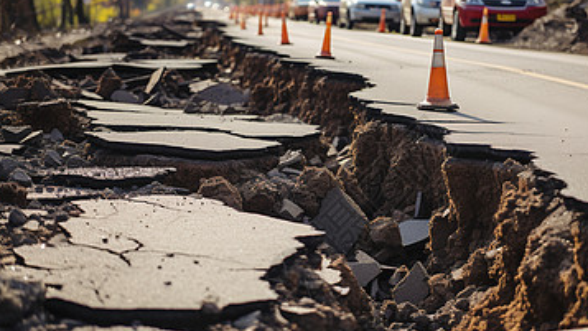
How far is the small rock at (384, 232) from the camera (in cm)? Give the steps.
Edge pixels: (368, 234), (400, 234)
True size ~ 24.9 cm
Size in pixels = 400 - 368 = 32 px
Focal length ~ 930 px
Distance = focal length * true size / size in pixels = 930 * 24.9 / 32 = 723.7 cm
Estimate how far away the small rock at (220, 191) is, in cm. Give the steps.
Edge pixels: (199, 184), (242, 201)
True size ~ 31.3 cm
Size in pixels = sqrt((242 - 199)**2 + (201 - 184)**2) = 46 px
Distance = focal length * true size / size in pixels = 930 * 31.3 / 46 = 632.8 cm
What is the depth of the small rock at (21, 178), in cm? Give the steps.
Edge pixels: (9, 173), (32, 182)
True size ~ 18.0 cm
Size in pixels = sqrt((32 - 9)**2 + (182 - 173)**2) = 25 px
Distance = focal length * true size / size in pixels = 930 * 18.0 / 25 = 669.6 cm
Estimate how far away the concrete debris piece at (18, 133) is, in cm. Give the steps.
Edge pixels: (0, 131), (33, 130)
True size ~ 29.9 cm
Size in pixels = sqrt((33 - 0)**2 + (131 - 130)**2) = 33 px
Distance = focal length * true size / size in pixels = 930 * 29.9 / 33 = 842.6 cm
